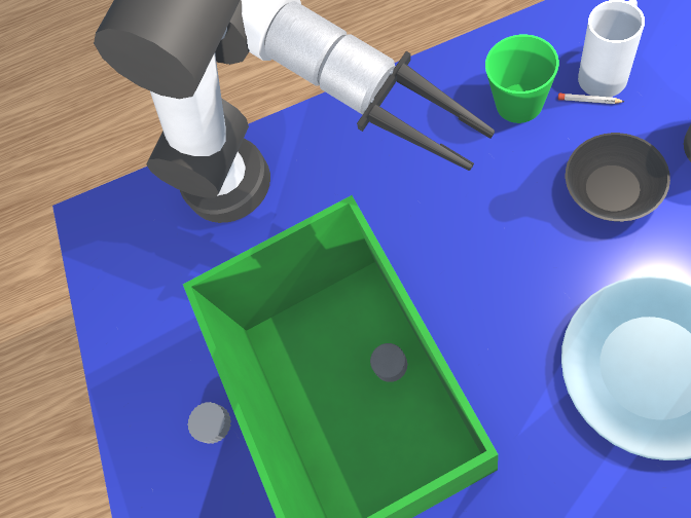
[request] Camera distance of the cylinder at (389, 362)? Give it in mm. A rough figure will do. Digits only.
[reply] 771
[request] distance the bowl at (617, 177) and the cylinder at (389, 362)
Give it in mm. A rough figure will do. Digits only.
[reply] 375
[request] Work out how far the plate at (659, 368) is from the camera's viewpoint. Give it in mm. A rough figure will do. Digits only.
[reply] 727
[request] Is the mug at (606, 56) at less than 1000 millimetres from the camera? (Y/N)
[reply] Y
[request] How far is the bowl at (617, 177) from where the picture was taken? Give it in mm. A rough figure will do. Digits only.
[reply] 823
